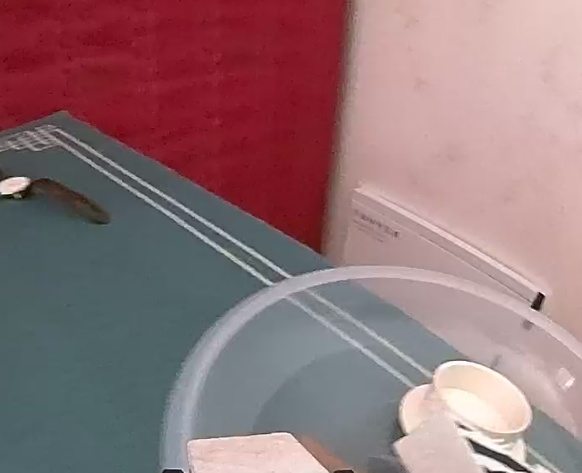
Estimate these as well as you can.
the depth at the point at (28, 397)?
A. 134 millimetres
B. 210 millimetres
B
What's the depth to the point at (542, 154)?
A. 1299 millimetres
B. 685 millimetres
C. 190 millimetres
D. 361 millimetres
B
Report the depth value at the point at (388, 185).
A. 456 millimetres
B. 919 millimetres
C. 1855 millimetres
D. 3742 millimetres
B
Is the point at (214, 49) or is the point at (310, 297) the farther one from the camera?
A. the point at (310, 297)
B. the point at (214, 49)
B
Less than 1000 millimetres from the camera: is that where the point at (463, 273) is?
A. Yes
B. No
A
